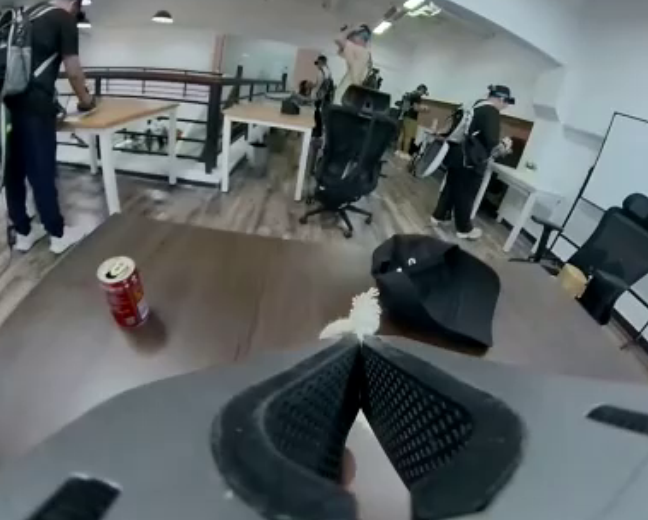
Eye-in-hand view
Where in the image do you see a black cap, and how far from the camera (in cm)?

[438, 286], 44.8 cm

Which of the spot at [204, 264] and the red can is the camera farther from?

The spot at [204, 264].

